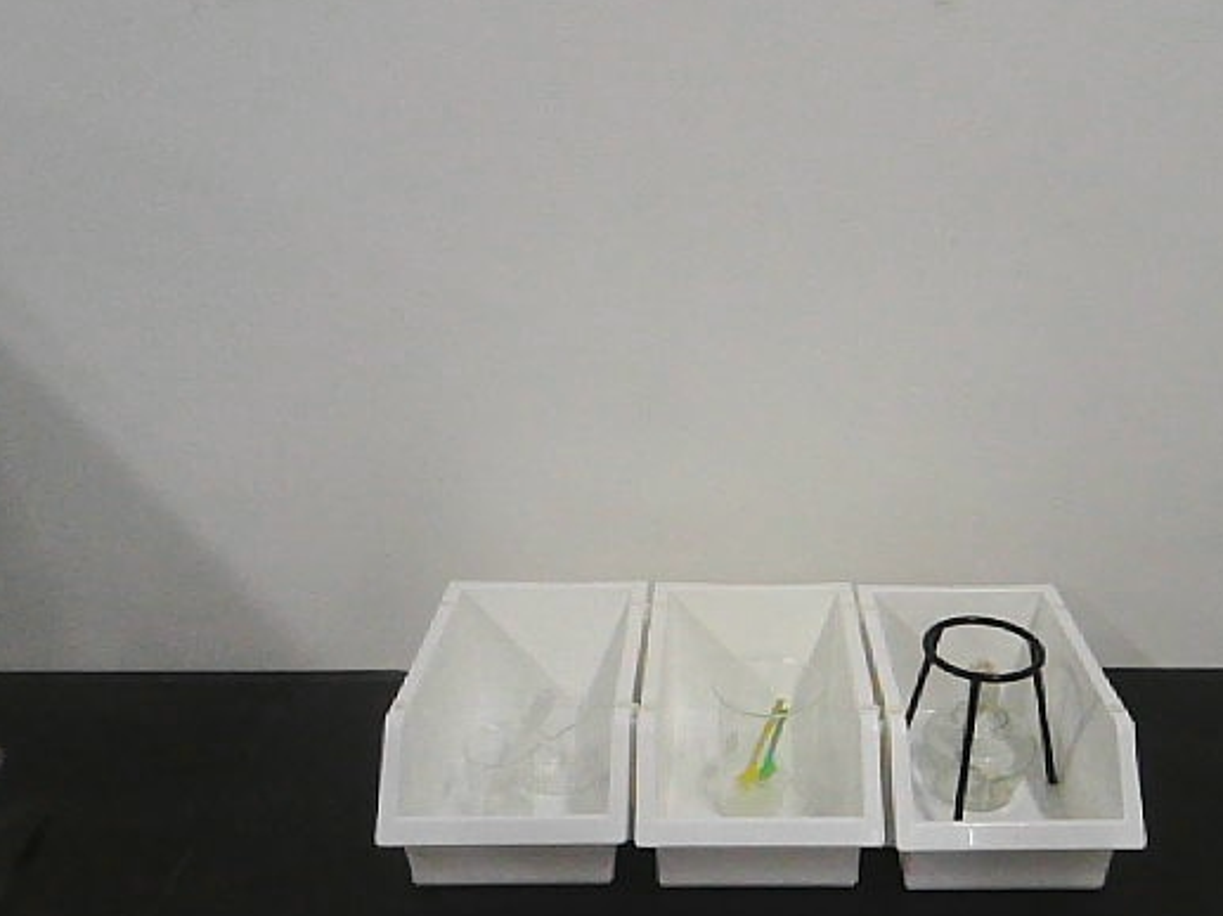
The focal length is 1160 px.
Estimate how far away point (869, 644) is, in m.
0.838
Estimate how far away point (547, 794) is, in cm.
83.7
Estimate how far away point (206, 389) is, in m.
0.908
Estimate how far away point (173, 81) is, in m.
0.810
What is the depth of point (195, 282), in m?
0.872
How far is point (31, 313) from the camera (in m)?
0.872
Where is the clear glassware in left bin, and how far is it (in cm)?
(509, 763), 85.8 cm
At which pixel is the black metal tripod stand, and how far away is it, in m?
(930, 644), 0.900 m
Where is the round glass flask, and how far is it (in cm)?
(994, 779), 83.9 cm
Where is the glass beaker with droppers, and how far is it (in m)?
(758, 711), 0.921 m
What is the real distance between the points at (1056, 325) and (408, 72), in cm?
50.4
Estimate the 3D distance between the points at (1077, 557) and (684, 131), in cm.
45.9
